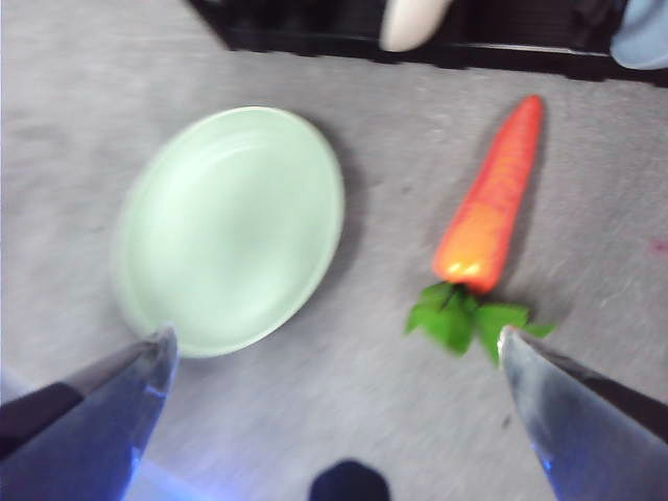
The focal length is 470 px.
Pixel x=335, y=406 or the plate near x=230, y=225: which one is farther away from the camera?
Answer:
The plate near x=230, y=225
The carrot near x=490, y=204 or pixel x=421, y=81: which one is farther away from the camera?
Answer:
Pixel x=421, y=81
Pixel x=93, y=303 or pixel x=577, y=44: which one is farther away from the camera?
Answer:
Pixel x=93, y=303
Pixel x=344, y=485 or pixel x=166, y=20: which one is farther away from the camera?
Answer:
Pixel x=166, y=20
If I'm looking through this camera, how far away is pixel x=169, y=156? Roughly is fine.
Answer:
41 centimeters
